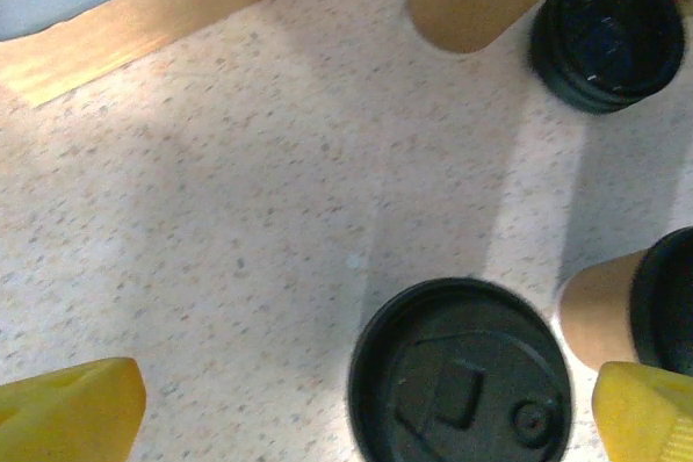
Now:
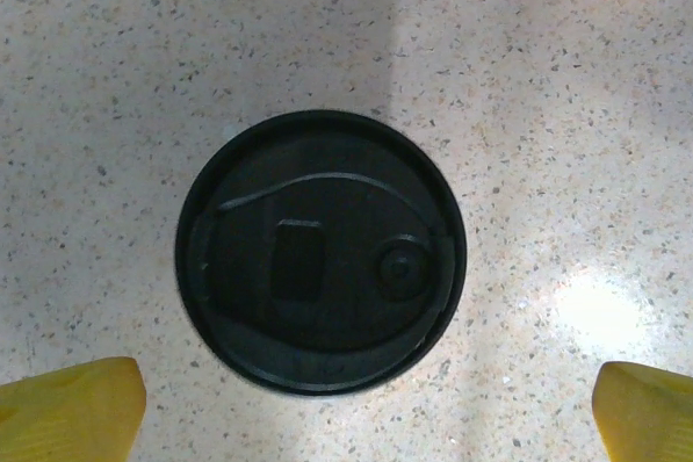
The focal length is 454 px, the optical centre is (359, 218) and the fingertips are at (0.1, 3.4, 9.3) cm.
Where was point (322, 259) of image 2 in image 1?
[477, 397]
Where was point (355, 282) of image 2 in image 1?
[498, 422]
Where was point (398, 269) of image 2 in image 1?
[530, 420]
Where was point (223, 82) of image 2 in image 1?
[358, 221]
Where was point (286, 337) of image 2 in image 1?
[437, 454]
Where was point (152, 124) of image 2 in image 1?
[293, 238]
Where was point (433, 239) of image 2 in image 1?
[560, 404]
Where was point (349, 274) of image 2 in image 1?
[495, 415]
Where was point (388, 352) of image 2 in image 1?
out of view
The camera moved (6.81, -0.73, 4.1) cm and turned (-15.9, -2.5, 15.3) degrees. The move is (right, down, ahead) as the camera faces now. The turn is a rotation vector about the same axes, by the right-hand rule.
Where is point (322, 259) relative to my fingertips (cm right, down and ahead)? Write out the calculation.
Match in image 1: (477, 397)
Lens distortion: small
Corrected for the turn = (477, 397) rotated by (15.9, 2.5, -15.3) degrees = (516, 228)
Disparity in x = 516 − 322 = 194 px
Pixels from centre = 516 − 359 = 157 px
Depth = (focal length × move right − pixels from centre × move ahead) ÷ disparity = (454 × 6.81 − 157 × 4.1) ÷ 194 = (3091.74 − 643.7) ÷ 194 = 2448.04 ÷ 194 = 12.6 cm
Right of the camera = (x − centre x) × depth ÷ focal length = (322 − 359) × 12.6 ÷ 454 = -1.0 cm
Down from the camera = (y − centre y) × depth ÷ focal length = (259 − 218) × 12.6 ÷ 454 = 1.1 cm
Offset = (right, down, depth) − fingertips = (-1.0, 1.1, 12.6) − (0.1, 3.4, 9.3) = (-1.1, -2.3, 3.3) cm
Between the fingers? no
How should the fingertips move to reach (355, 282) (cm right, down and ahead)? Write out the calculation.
Match in image 1: (498, 422)
Lens distortion: small
Corrected for the turn = (498, 422) rotated by (15.9, 2.5, -15.3) degrees = (540, 245)
Disparity in x = 540 − 355 = 185 px
Pixels from centre = 540 − 359 = 181 px
Depth = (focal length × move right − pixels from centre × move ahead) ÷ disparity = (454 × 6.81 − 181 × 4.1) ÷ 185 = (3091.74 − 742.1) ÷ 185 = 2349.64 ÷ 185 = 12.7 cm
Right of the camera = (x − centre x) × depth ÷ focal length = (355 − 359) × 12.7 ÷ 454 = -0.1 cm
Down from the camera = (y − centre y) × depth ÷ focal length = (282 − 218) × 12.7 ÷ 454 = 1.8 cm
Offset = (right, down, depth) − fingertips = (-0.1, 1.8, 12.7) − (0.1, 3.4, 9.3) = (-0.2, -1.6, 3.4) cm
Between the fingers? no
